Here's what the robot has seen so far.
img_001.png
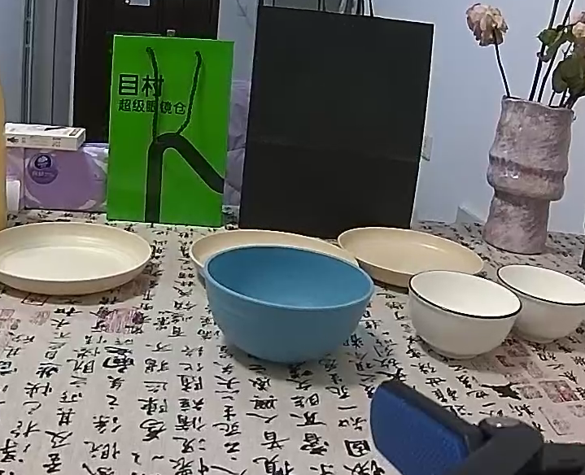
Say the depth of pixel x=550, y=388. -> 55.1 centimetres
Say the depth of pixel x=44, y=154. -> 88.3 centimetres
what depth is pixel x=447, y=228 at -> 107.8 centimetres
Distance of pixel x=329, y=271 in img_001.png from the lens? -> 61.4 centimetres
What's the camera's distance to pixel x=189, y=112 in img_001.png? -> 88.2 centimetres
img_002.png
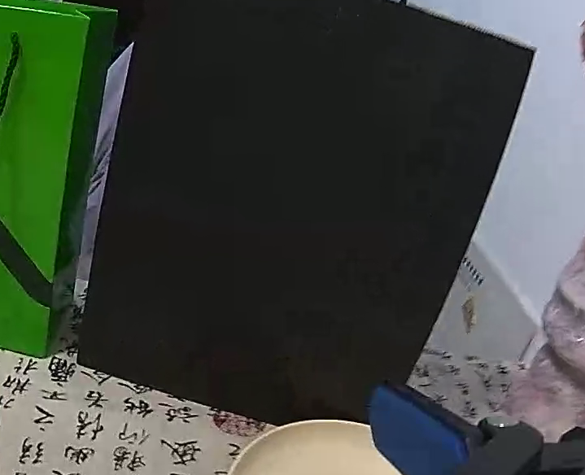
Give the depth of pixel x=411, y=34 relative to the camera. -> 37.6 centimetres
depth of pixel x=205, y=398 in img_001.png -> 47.6 centimetres
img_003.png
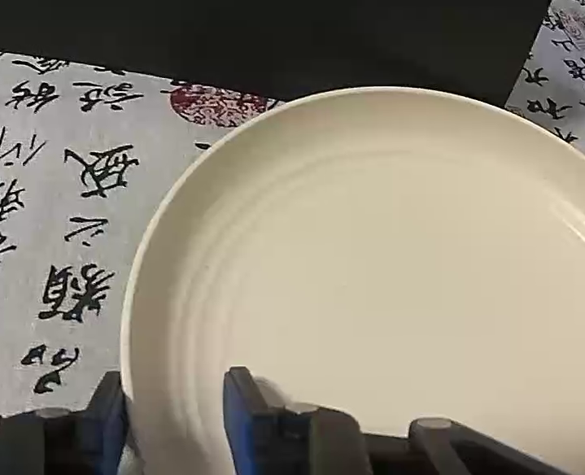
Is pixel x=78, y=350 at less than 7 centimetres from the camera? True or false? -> false
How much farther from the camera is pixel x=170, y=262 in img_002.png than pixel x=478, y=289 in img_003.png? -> 23.4 centimetres
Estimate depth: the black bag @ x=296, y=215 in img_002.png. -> 42.2 centimetres
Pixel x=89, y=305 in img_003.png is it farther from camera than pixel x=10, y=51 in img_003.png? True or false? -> false
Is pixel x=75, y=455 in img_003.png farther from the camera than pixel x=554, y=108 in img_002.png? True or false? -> false
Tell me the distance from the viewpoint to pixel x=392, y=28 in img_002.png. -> 37.6 centimetres
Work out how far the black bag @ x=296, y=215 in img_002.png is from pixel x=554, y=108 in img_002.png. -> 114.3 centimetres
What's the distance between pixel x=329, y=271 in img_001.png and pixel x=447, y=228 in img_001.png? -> 52.7 centimetres
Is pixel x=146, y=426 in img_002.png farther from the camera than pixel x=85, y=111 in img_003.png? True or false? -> true
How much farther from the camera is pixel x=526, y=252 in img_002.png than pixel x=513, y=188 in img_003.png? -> 112.8 centimetres
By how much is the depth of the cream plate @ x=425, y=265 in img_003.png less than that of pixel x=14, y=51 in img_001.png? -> 318.2 centimetres
